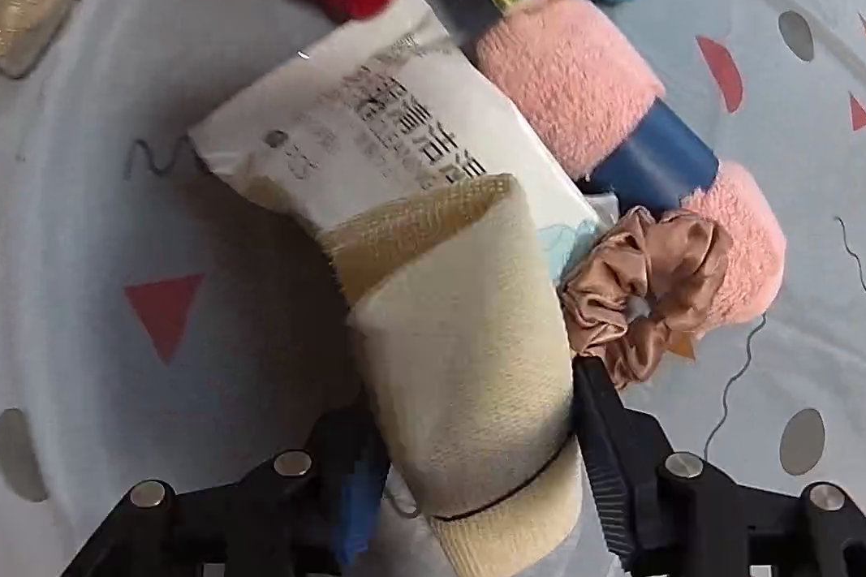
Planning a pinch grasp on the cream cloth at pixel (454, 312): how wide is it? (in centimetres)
4.0 cm.
